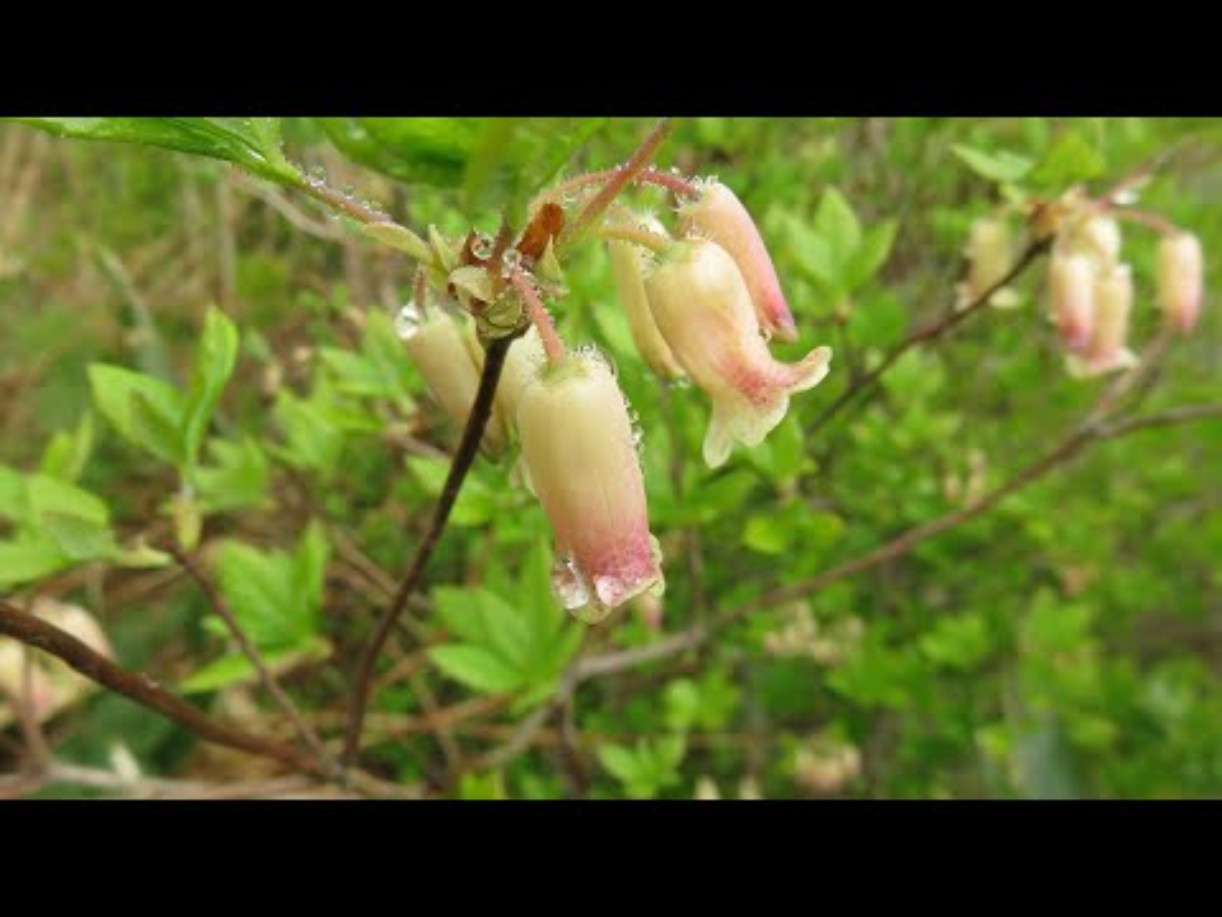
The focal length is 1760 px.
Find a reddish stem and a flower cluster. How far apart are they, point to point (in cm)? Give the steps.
Reddish stem: at (540, 319), depth ≈ 9.4 cm
Flower cluster: at (581, 396), depth ≈ 10.0 cm
Gap across the image ≈ 0.4 cm
Depth gap = 10.0 - 9.4 = 0.6 cm
Total distance = √(gap across the image² + depth gap²) = √(0.4² + 0.6²) = 0.7 cm
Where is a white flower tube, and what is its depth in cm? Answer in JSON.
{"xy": [589, 485], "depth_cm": 10.2}
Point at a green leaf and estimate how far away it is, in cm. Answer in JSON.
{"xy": [187, 138], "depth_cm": 9.3}
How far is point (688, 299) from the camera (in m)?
0.103
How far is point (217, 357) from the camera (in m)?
0.126
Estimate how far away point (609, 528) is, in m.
0.103
